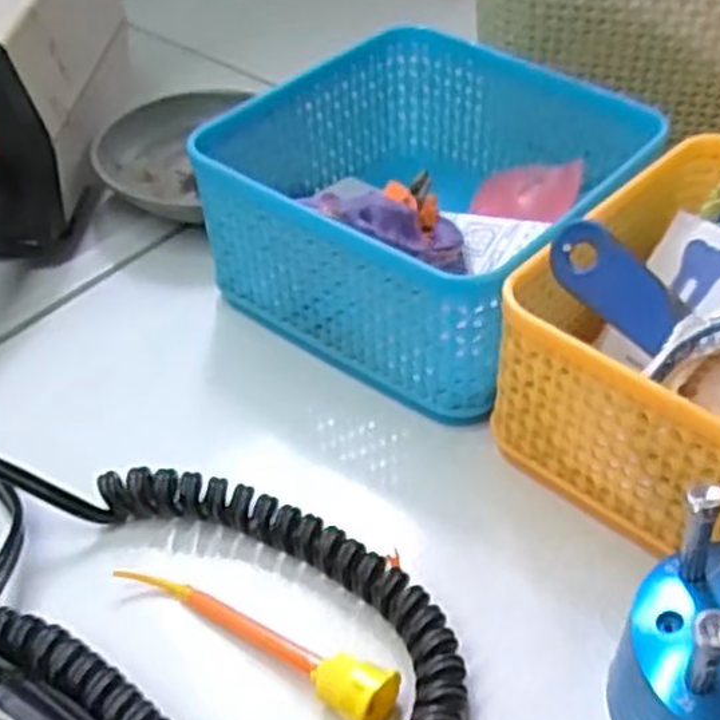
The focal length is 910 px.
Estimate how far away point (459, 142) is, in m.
0.31
